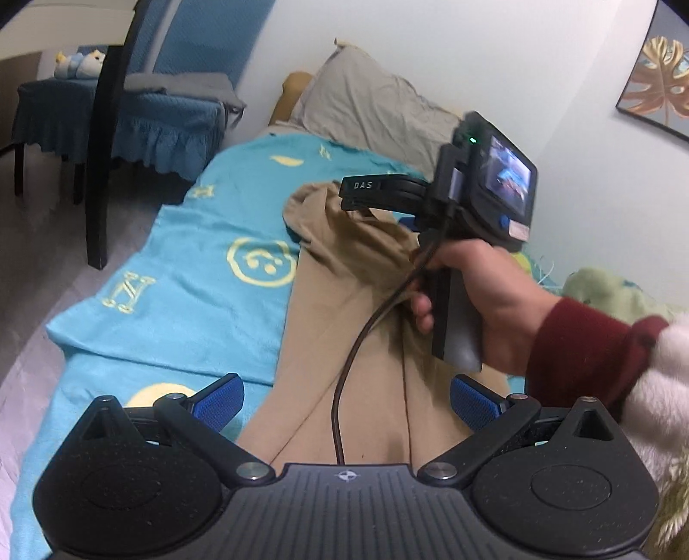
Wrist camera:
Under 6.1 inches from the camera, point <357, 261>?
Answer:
No
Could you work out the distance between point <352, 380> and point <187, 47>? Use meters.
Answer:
I'd say 1.338 meters.
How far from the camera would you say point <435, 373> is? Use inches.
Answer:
Depth: 10.9 inches.
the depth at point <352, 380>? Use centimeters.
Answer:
23.6 centimeters, roughly.
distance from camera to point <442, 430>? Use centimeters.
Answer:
Approximately 22.6 centimeters.
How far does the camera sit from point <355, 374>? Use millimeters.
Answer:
The camera is 242 millimeters from point <355, 374>.
